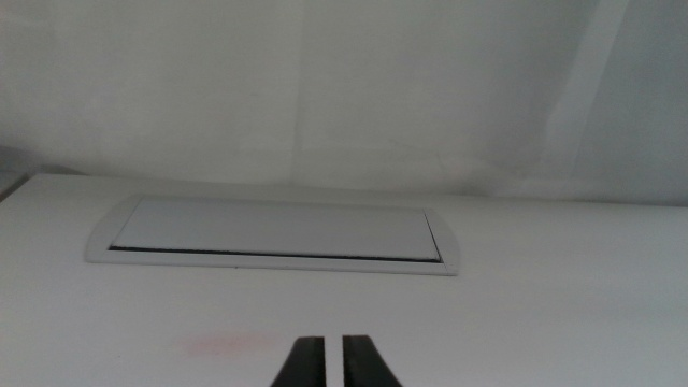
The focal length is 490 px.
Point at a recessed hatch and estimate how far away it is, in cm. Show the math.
Position in the image: (185, 231)
Edge pixels: (96, 228), (454, 241)
Size in pixels = √((454 - 96)² + (241 - 228)²) = 358 px
Physical size ≈ 34.4 cm
Distance = focal length · physical size / size in pixels = 490 · 34.4 / 358 = 47.1 cm
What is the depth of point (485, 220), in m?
0.542
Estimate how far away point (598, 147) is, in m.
0.567
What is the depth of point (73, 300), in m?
0.369
